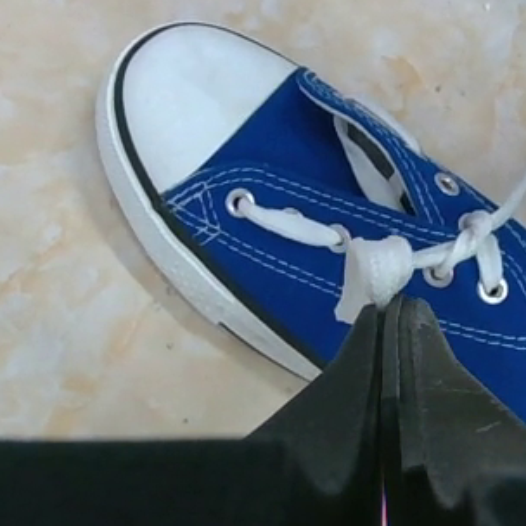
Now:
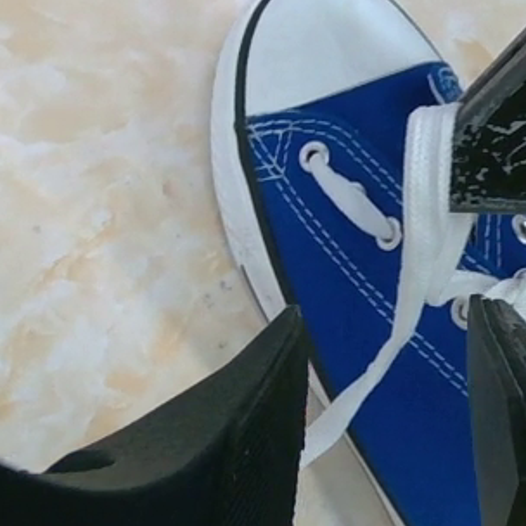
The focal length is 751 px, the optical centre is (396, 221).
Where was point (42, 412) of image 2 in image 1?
[1, 415]
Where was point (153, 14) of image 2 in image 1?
[95, 42]
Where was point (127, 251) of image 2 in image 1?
[77, 263]
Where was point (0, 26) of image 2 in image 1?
out of view
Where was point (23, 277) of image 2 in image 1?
out of view
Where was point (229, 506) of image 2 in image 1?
on the gripper
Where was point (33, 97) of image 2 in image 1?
out of view
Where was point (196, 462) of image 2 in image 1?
on the gripper
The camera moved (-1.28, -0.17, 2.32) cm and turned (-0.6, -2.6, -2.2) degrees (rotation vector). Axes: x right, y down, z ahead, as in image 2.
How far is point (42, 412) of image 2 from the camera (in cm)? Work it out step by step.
Match in image 1: (1, 415)
Lens distortion: small
With the camera's turn undone = (1, 415) rotated by (0.6, 2.6, 2.2) degrees = (38, 388)
Disparity in y = 388 - 412 = -24 px
Pixels from centre = 388 - 221 = 167 px
Depth = (focal length * move down - pixels from centre * move ahead) / disparity = (751 * (-0.17) - 167 * 2.32) / (-24) = (-127.67 - 387.44) / (-24) = -515.11 / (-24) = 21.5 cm
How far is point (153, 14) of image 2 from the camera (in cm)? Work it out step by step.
Match in image 1: (95, 42)
Lens distortion: small
With the camera's turn undone = (95, 42) rotated by (0.6, 2.6, 2.2) degrees = (140, 26)
Disparity in x = 140 - 153 = -13 px
Pixels from centre = 140 - 396 = -256 px
Depth = (focal length * move right - pixels from centre * move ahead) / disparity = (751 * (-1.28) - (-256) * 2.32) / (-13) = (-961.28 - (-593.92)) / (-13) = -367.36 / (-13) = 28.3 cm
